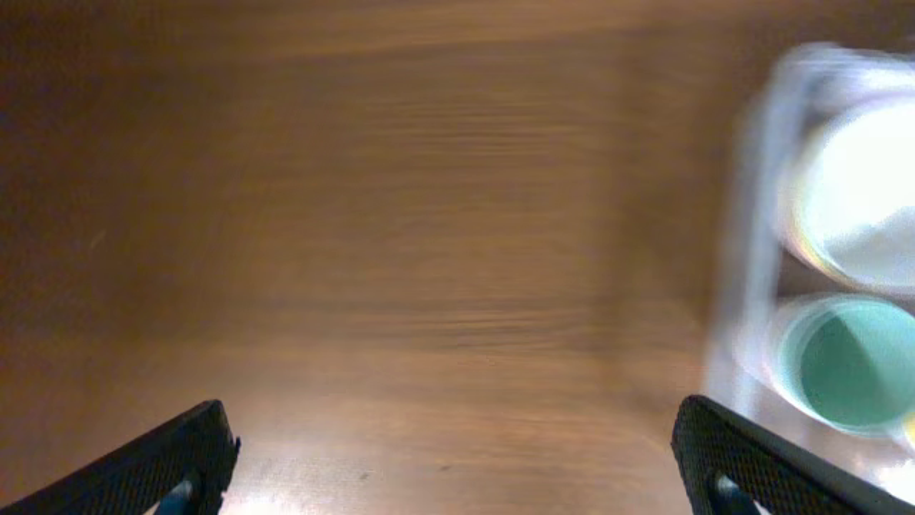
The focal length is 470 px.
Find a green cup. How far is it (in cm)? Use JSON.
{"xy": [847, 349], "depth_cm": 28.9}
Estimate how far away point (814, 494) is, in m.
0.060
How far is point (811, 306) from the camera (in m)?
0.286
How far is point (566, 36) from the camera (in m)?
0.400
